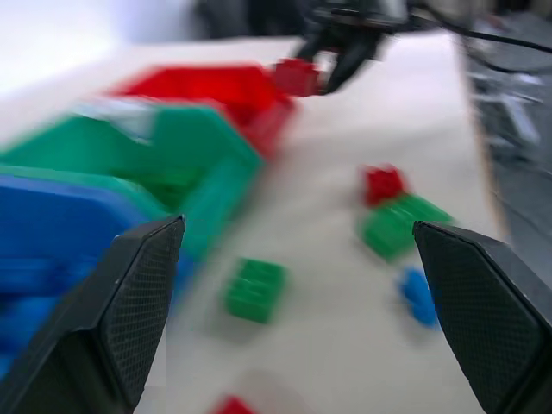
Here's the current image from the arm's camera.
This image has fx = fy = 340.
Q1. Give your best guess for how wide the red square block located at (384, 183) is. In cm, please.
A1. About 3.4cm.

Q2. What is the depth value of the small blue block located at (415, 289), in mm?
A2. 202mm from the camera.

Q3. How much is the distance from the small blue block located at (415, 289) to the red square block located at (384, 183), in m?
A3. roughly 0.109m

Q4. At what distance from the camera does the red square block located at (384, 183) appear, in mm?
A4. I'd estimate 285mm.

